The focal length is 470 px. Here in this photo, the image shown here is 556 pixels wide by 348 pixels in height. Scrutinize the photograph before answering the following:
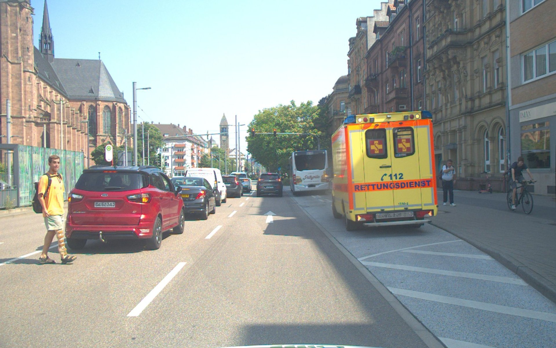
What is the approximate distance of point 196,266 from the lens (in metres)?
7.60

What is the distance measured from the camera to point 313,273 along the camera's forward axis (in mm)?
7040

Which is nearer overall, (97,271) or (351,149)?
(97,271)

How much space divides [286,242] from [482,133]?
23121mm

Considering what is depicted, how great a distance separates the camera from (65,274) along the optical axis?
6920 mm

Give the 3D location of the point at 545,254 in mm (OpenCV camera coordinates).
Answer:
(4057, 1220, 7227)

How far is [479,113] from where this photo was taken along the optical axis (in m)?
29.3

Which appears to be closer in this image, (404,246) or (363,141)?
(404,246)

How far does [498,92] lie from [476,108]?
2653 millimetres

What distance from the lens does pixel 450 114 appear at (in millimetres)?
32965

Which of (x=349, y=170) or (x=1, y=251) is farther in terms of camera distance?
(x=349, y=170)

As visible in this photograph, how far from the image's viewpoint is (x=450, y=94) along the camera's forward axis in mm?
33104

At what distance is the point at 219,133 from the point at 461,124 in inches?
1012

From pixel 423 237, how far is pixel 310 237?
262 centimetres

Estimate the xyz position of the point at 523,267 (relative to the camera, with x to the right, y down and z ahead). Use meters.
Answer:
(3.30, 1.26, 6.42)

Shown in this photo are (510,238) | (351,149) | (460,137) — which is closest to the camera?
(510,238)

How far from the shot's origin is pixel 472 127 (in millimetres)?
30154

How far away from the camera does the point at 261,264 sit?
7.80m

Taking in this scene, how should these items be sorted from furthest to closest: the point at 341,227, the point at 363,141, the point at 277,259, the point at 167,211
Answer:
the point at 363,141, the point at 341,227, the point at 167,211, the point at 277,259

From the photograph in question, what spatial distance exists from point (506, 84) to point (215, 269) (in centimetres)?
2401

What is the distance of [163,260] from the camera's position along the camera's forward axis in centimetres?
816

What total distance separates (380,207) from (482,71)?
72.2 ft

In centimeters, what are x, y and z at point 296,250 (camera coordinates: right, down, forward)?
(27, 150, 933)
